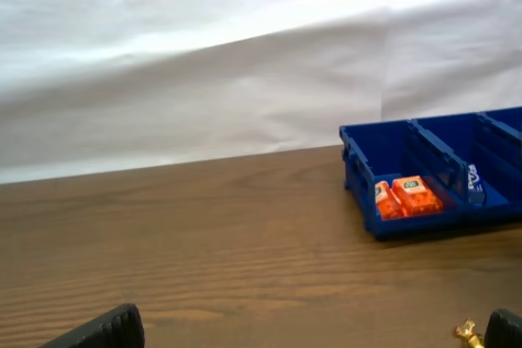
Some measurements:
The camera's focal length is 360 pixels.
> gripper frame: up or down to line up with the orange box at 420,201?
Down.
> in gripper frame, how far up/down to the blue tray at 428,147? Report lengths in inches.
Down 2.4 inches.
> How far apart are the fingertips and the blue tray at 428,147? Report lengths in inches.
14.6 inches.
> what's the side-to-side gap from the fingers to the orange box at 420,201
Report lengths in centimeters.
Right 10.8 centimeters.
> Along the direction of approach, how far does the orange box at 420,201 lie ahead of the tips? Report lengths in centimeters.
29.2 centimeters.
